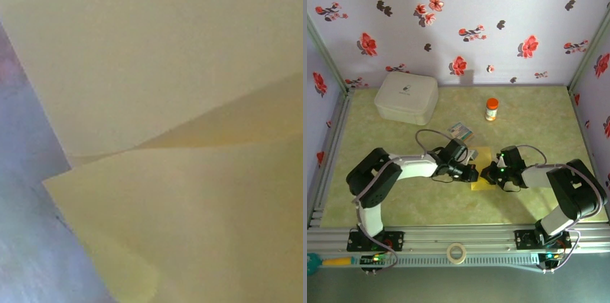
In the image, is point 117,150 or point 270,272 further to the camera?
point 117,150

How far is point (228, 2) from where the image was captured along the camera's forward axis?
0.222 ft

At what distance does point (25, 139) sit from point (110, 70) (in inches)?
2.36

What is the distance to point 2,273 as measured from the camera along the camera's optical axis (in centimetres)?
23.4

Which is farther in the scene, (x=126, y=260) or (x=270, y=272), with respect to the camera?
(x=126, y=260)

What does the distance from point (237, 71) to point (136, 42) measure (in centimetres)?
2.2

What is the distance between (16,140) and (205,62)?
92 mm

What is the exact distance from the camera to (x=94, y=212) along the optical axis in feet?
0.40

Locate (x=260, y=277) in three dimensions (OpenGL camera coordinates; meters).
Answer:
(0.016, -0.019, -0.083)

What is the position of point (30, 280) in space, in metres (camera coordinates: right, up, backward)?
(-0.041, -0.044, -0.202)

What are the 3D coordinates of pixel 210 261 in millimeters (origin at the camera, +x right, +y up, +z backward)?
(10, -18, -93)

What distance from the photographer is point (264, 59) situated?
66mm

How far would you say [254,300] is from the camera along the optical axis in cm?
8.6

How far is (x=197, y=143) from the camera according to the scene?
84 mm

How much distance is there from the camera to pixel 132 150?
10.1cm

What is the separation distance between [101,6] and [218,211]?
0.04 metres

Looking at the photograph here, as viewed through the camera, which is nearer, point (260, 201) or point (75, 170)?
point (260, 201)

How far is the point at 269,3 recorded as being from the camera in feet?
0.20

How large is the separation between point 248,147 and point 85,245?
69 millimetres

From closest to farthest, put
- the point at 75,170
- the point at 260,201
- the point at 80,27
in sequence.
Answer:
the point at 260,201, the point at 80,27, the point at 75,170

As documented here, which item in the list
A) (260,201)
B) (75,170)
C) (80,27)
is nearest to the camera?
(260,201)

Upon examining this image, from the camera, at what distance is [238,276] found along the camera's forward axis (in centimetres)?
8.7
